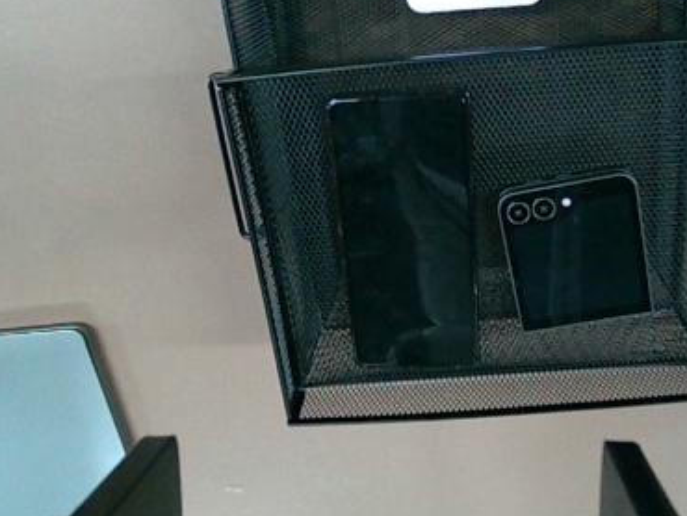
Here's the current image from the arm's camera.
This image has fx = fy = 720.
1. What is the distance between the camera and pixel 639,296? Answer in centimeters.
36.5 centimeters
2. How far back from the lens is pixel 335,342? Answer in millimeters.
480 millimeters
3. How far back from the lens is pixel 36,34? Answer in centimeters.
50.2 centimeters
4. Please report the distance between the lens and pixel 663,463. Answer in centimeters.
58.5 centimeters
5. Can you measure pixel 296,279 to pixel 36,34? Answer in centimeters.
24.8 centimeters
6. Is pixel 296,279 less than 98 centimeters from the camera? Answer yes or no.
yes
